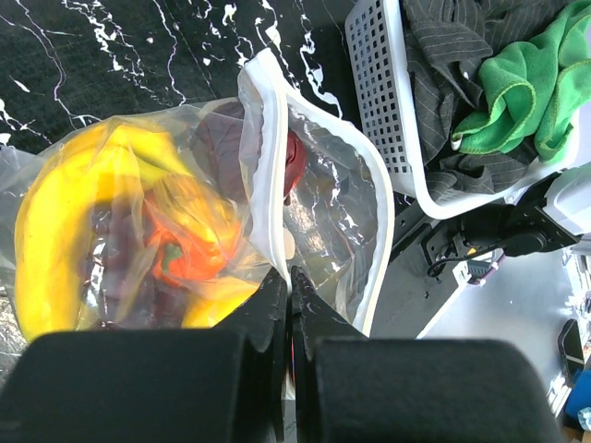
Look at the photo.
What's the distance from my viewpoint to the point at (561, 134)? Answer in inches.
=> It's 15.4 in away.
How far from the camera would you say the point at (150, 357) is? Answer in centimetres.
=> Close to 3.3 cm.
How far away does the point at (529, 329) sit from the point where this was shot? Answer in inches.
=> The depth is 26.5 in.
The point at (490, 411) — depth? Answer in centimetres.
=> Approximately 3.0 cm.
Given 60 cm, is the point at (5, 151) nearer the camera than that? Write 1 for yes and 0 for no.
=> 1
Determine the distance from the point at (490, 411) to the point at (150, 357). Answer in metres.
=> Best guess: 0.030 m.
